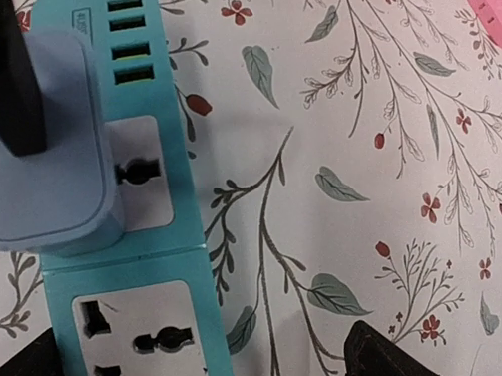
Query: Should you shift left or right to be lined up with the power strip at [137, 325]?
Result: left
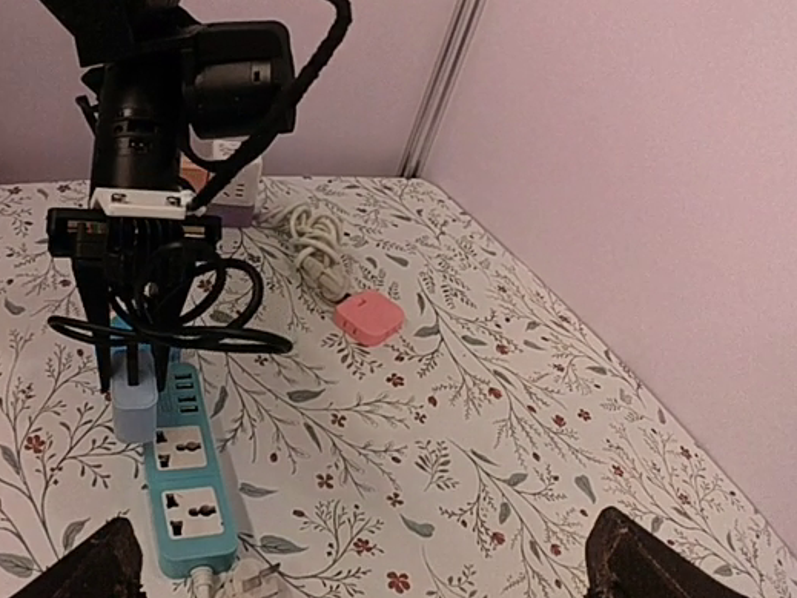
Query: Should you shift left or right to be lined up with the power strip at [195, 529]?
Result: left
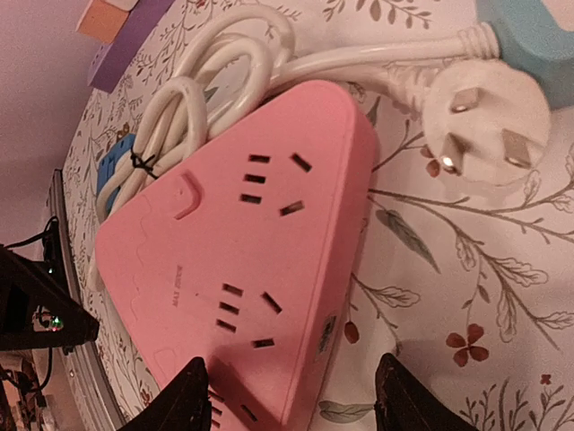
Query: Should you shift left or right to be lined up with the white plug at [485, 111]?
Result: right
